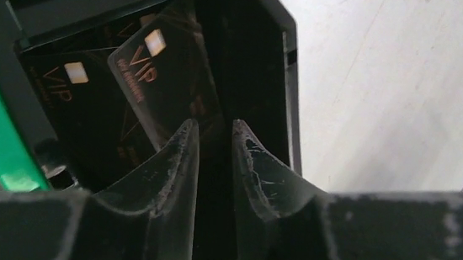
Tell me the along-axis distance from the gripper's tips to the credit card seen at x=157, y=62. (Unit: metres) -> 0.05 m
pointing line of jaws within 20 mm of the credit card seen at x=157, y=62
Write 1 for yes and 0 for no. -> 0
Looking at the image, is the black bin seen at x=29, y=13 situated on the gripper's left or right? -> left
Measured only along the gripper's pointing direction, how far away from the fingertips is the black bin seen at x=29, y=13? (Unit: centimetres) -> 3 cm
